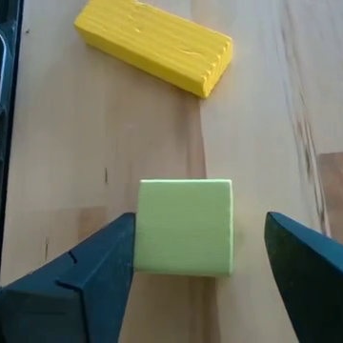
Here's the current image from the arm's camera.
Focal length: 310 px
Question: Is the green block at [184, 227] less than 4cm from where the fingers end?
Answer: yes

